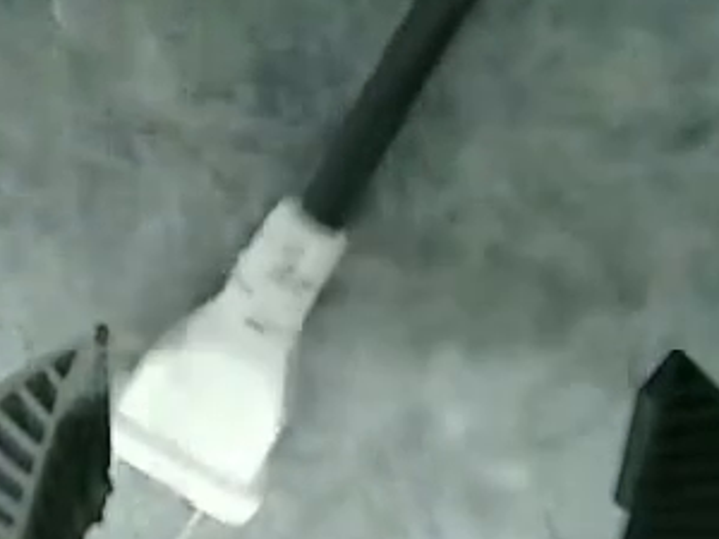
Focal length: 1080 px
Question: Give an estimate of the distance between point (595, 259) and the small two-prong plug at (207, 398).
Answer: 5 centimetres.

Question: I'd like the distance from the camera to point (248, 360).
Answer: 14 centimetres.

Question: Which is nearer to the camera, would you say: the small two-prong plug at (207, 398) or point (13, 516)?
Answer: Point (13, 516).

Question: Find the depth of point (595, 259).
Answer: 13 centimetres.

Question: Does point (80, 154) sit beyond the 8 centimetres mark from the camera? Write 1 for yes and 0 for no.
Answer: 1

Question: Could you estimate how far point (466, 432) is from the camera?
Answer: 14 centimetres.

